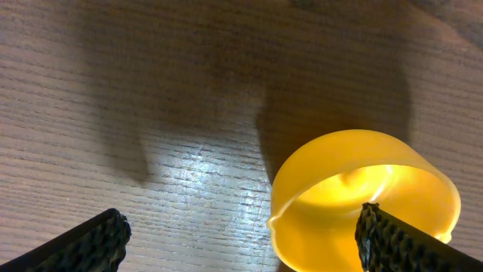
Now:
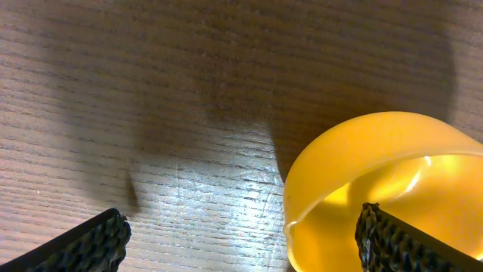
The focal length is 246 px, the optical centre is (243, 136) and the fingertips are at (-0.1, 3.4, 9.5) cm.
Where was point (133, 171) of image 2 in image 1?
[148, 181]
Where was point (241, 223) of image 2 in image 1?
[238, 225]
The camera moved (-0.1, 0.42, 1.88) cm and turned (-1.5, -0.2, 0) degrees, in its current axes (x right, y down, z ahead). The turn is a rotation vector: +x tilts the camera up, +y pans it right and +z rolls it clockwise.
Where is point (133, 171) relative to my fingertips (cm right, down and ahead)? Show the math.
Match in image 1: (148, 181)
Lens distortion: small
Corrected for the turn = (148, 181) rotated by (1.5, 0.2, 0) degrees = (149, 174)
Disparity in x = 149 - 133 = 16 px
Pixels from centre = 149 - 243 = -94 px
Depth = (focal length × move right - pixels from centre × move ahead) / disparity = (246 × (-0.1) - (-94) × 1.88) / 16 = (-24.6 - (-176.72)) / 16 = 152.12 / 16 = 9.5 cm
Right of the camera = (x - centre x) × depth / focal length = (133 - 243) × 9.5 / 246 = -4.2 cm
Down from the camera = (y - centre y) × depth / focal length = (171 - 136) × 9.5 / 246 = 1.4 cm
From the fingertips = (right, down, depth) - fingertips = (-4.2, 1.4, 9.5) - (-0.1, 3.4, 9.5) = (-4.1, -2.0, 0.0) cm
Is that point where the fingertips would close? maybe
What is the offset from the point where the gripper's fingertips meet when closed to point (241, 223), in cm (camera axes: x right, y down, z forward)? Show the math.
Match in image 1: (238, 225)
Lens distortion: small
Corrected for the turn = (238, 225) rotated by (1.5, 0.2, 0) degrees = (239, 218)
Disparity in y = 218 - 223 = -5 px, too small to triangulate
Depth ≈ 10.6 cm
Right of the camera = (x - centre x) × depth / focal length = (241 - 243) × 10.6 / 246 = -0.1 cm
Down from the camera = (y - centre y) × depth / focal length = (223 - 136) × 10.6 / 246 = 3.7 cm
From the fingertips = (right, down, depth) - fingertips = (-0.1, 3.7, 10.6) - (-0.1, 3.4, 9.5) = (0.0, 0.3, 1.1) cm
Is that point where the fingertips would close? maybe
